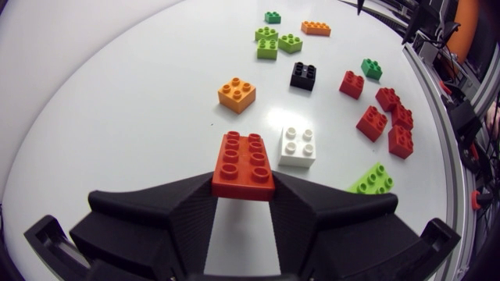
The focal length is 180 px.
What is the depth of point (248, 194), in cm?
8.6
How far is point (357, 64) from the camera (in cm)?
26.5
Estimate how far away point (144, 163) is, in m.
0.165
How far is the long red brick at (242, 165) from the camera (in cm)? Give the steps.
Actual span ≈ 3.1 cm
Edge pixels: (215, 163), (269, 168)
Span in the image = √((269 - 215)² + (168 - 163)²) = 54 px
Distance = focal length · actual span / span in the image = 180 · 3.1 / 54 = 10.3 cm
